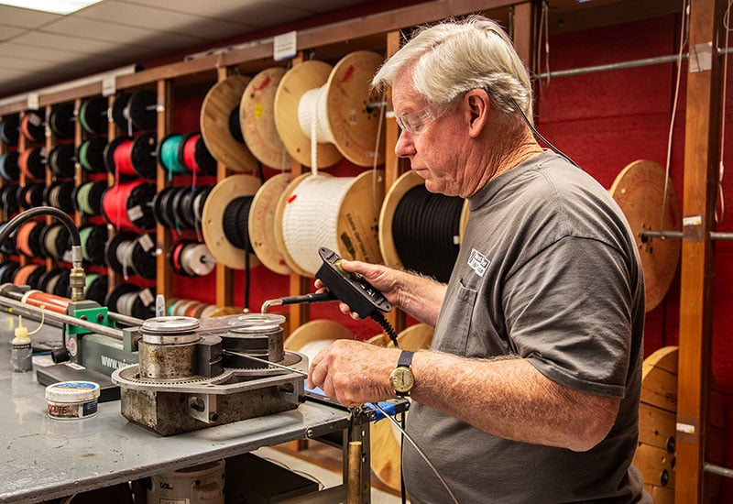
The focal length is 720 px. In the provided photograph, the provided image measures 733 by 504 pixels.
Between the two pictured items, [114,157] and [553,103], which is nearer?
[553,103]

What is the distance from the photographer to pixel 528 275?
54.9 inches

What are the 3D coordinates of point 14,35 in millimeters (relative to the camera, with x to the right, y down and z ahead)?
(-2885, -1774, 5883)

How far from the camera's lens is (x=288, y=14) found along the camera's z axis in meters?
5.22

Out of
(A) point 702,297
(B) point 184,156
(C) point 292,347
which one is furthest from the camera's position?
(B) point 184,156

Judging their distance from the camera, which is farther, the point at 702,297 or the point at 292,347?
the point at 292,347

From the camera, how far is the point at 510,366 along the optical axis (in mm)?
1350

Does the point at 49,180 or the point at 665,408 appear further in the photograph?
the point at 49,180

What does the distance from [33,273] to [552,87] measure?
5.60 meters

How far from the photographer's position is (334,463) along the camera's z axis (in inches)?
172

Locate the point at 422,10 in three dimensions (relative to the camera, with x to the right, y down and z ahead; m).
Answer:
(0.28, -1.20, 3.58)

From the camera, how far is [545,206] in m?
1.42

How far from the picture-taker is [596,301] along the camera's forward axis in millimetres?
1302

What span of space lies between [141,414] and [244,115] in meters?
3.16

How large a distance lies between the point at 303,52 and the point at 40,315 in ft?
7.75

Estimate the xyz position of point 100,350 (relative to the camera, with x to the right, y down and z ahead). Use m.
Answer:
(-0.82, 0.30, 2.20)

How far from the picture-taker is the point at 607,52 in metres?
3.67

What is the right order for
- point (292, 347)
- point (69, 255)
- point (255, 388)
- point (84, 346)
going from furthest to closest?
point (69, 255), point (292, 347), point (84, 346), point (255, 388)

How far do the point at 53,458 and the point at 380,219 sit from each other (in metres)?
2.19

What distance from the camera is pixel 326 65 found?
440 centimetres

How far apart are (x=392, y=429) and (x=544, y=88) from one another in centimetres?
197

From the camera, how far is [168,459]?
153cm

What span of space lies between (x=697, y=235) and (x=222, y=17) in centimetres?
381
